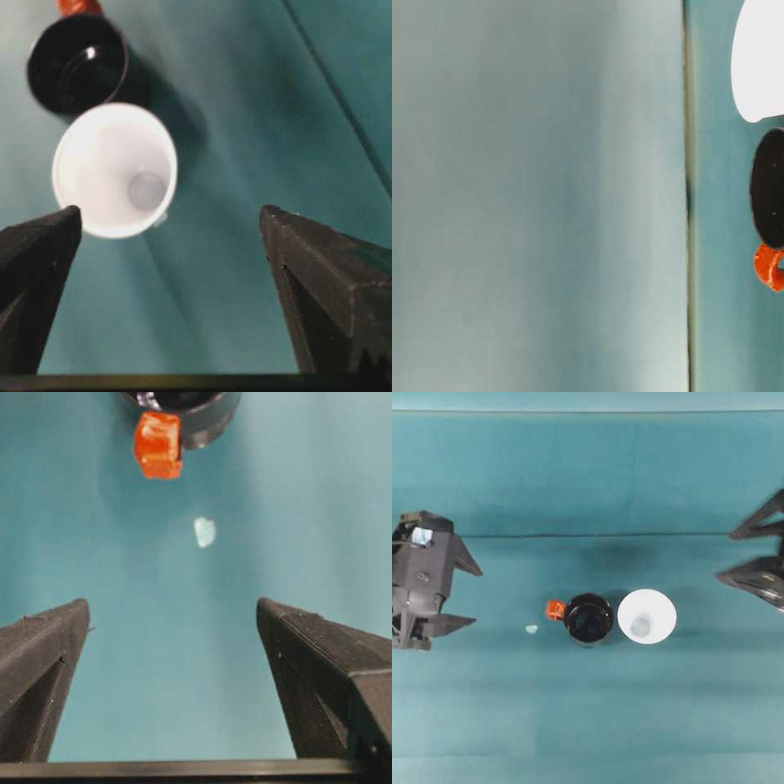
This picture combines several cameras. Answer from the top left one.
Prompt: Tell me how far into the scene the paper cup near (x=115, y=171) sits, measured from the camera.
Response: 0.368 meters

Prompt: Quick one: depth of point (x=251, y=298)?
Response: 0.349 meters

Prompt: how far point (x=288, y=152) from the paper cup near (x=115, y=171)
Response: 0.123 meters

Prompt: Point (x=288, y=152) and point (x=43, y=25): which of them is farther from the lens?
Response: point (x=43, y=25)

Prompt: Which one is more in the foreground, point (x=228, y=112) or point (x=380, y=319)?
Response: point (x=380, y=319)

Prompt: Depth to point (x=159, y=43), please.
Response: 0.399 meters

Prompt: Q: distance between point (x=159, y=43) and point (x=358, y=38)?
Response: 0.147 meters

